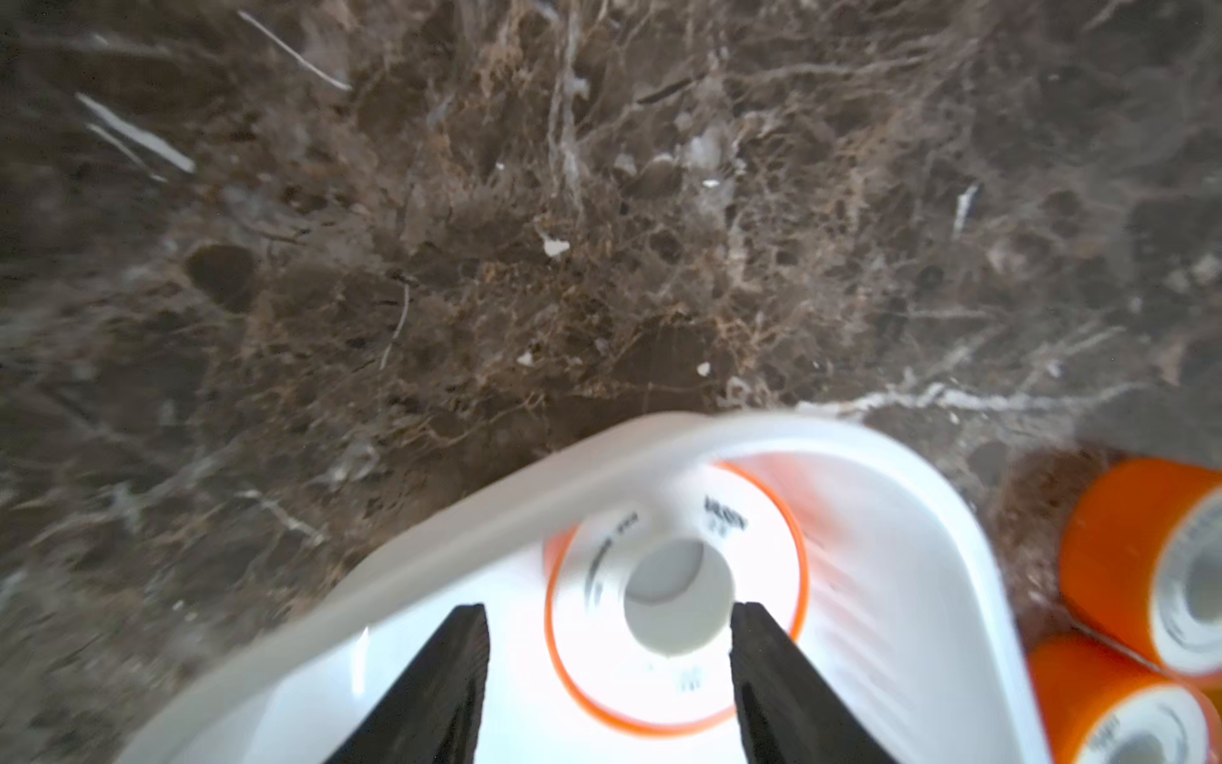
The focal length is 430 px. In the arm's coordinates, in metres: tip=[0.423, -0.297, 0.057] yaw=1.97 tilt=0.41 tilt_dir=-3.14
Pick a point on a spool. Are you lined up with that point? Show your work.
Spool: pixel (651, 571)
Where the gripper would land: (598, 590)
Offset right in the picture ≈ 0.016 m
Offset up in the picture ≈ 0.000 m
Picture right, in the arm's axes = (cos(yaw), sin(yaw)) = (cos(1.97), sin(1.97)) = (-0.389, 0.921)
Picture up, in the arm's axes = (-sin(yaw), cos(yaw)) = (-0.921, -0.389)
Move = offset right * picture right + offset up * picture up = 0.016 * (-0.389, 0.921) + 0.000 * (-0.921, -0.389) = (-0.006, 0.015) m
Goal = tip + move = (0.423, -0.297) + (-0.006, 0.015) = (0.417, -0.282) m
Distance to move = sqrt((-0.006)^2 + 0.015^2) = 0.016 m
Lined up (within 0.02 m)? 0.016 < 0.02, so yes
